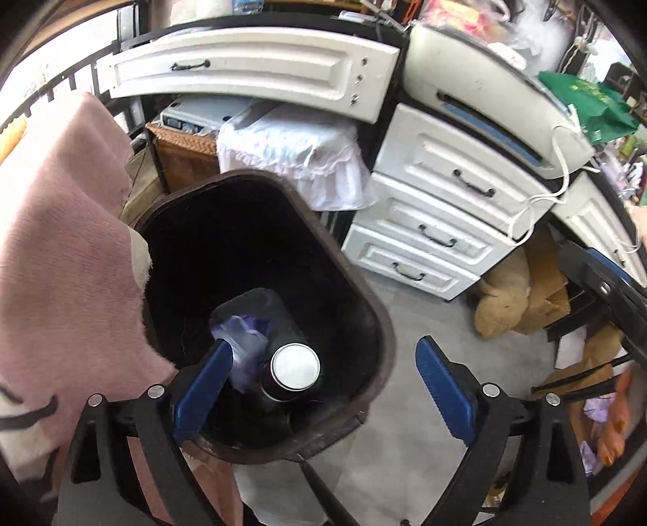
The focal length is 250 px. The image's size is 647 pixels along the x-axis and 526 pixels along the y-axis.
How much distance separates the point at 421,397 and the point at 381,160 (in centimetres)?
70.2

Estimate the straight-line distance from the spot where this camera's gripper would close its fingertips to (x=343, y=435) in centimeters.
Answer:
11.2

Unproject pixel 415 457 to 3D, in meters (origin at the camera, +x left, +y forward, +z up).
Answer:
(-0.287, 0.583, -0.586)

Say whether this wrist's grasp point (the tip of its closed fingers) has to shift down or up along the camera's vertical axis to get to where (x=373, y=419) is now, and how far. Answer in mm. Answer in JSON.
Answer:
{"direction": "down", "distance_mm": 406}

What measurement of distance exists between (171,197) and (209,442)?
0.27 meters

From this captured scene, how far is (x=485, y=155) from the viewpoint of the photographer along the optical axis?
1.256 feet

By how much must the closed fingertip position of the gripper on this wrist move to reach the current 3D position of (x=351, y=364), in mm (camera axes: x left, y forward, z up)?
(-33, 154, -78)

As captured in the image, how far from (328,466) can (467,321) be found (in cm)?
72.8

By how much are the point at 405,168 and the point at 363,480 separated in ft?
2.76

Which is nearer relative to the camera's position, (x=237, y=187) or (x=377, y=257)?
(x=237, y=187)

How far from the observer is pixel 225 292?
436 millimetres

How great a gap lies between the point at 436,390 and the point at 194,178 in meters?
0.93

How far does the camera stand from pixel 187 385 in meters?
0.07

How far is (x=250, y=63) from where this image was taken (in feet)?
1.03

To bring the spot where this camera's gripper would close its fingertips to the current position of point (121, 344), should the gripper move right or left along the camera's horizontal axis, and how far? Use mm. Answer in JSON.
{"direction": "left", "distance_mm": 103}

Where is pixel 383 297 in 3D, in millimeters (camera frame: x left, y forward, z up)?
(-206, 843, -92)

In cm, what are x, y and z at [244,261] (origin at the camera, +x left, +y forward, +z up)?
(13.6, 41.0, 1.7)

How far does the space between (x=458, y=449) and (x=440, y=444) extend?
0.09 metres

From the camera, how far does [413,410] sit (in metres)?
0.66

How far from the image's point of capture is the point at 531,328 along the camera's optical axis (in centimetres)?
80.4

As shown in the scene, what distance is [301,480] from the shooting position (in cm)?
51.5

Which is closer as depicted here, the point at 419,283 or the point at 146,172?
the point at 419,283

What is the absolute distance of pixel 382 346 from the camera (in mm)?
212

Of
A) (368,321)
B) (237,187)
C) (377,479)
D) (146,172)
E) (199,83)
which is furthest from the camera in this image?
(146,172)

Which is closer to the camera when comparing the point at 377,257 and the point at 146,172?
the point at 377,257

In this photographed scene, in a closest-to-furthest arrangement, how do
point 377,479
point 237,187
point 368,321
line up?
1. point 368,321
2. point 237,187
3. point 377,479

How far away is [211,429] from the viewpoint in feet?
0.57
